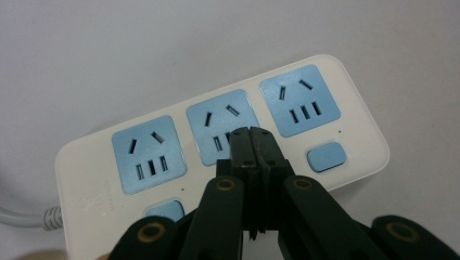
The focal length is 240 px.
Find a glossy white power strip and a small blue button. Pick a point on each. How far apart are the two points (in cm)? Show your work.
Glossy white power strip: at (101, 210), depth ≈ 11.6 cm
Small blue button: at (327, 156), depth ≈ 11.6 cm
Difference across the image ≈ 11.5 cm
Depth difference = 11.6 − 11.6 = 0.0 cm
Straight-line distance = √(difference across the image² + depth difference²) = √(11.5² + 0.0²) = 11.5 cm
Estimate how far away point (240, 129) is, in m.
0.118
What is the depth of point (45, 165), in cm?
15.3
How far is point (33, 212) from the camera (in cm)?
14.5
